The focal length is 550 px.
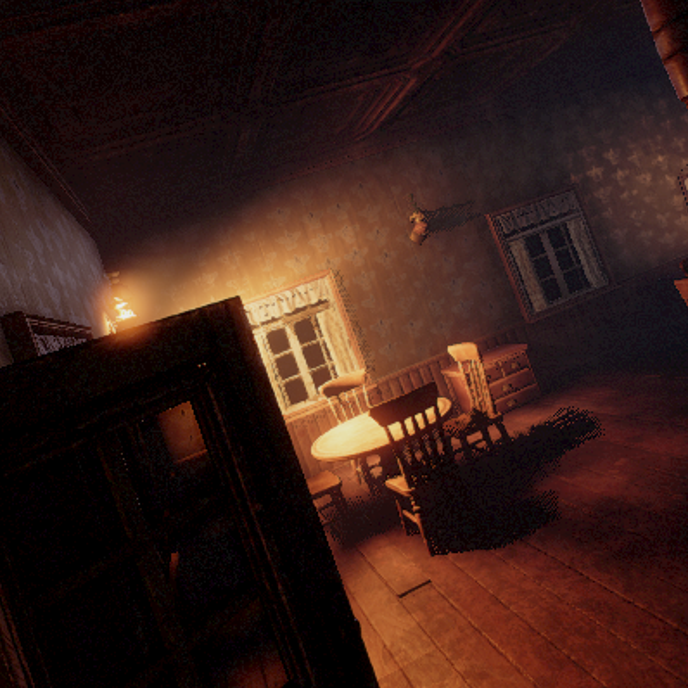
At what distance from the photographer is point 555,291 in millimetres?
10009

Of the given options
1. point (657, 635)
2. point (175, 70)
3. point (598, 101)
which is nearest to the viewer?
point (657, 635)

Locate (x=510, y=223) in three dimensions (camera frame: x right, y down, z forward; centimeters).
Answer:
(235, -176, 794)

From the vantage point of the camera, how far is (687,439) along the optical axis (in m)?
4.88

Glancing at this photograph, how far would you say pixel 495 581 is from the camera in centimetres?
385

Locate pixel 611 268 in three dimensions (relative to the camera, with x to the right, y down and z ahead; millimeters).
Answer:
(3927, -1176, 8457)

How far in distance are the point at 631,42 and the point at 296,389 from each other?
6.77m

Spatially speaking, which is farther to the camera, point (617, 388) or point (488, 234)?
point (488, 234)

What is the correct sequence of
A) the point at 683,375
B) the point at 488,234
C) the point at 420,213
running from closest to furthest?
the point at 683,375, the point at 420,213, the point at 488,234

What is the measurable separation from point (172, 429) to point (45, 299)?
13.2ft

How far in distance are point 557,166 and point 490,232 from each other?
60.7 inches

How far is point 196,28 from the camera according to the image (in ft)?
10.5

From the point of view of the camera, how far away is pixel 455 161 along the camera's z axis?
25.6 ft

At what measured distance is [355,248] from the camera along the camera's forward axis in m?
7.39

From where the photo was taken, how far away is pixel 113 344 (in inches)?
58.4

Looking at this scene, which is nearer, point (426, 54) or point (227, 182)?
point (426, 54)

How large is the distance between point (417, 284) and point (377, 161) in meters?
1.78

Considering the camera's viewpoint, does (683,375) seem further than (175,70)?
Yes

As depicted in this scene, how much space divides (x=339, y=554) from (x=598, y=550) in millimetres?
2086

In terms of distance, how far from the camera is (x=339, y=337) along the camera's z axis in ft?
23.8

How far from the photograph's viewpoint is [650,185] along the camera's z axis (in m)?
8.68

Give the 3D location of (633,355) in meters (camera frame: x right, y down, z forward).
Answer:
(3.83, 0.09, 7.76)

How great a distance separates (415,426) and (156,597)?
3.06 meters
